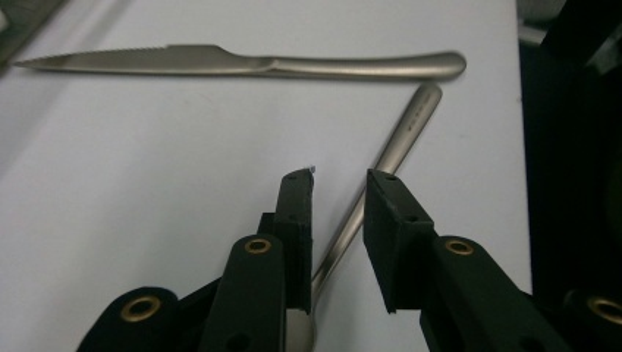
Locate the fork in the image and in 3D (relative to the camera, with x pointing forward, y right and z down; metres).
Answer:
[396, 144], at (0.153, 0.042, -0.015)

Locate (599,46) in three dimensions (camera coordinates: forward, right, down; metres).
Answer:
(0.385, 0.353, -0.157)

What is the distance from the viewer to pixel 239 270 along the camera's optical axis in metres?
0.062

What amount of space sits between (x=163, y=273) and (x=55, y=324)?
1.54 inches

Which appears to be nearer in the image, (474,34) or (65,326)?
(65,326)

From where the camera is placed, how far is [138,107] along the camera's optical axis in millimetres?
154

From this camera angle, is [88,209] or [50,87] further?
[50,87]

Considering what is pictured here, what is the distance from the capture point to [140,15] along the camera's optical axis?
182 mm

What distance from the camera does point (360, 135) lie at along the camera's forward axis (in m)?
0.155

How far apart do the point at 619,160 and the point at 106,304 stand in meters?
0.288

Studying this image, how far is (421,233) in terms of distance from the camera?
7.3 centimetres

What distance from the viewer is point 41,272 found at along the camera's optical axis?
12.0 centimetres

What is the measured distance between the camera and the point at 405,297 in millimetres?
77

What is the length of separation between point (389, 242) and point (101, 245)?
0.371 ft

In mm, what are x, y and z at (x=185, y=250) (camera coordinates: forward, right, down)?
(126, -49, 30)

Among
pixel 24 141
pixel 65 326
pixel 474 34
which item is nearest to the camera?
pixel 65 326

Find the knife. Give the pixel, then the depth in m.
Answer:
(220,60), 0.166 m

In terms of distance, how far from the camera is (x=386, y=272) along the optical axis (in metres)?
0.080

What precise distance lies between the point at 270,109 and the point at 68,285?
110 millimetres
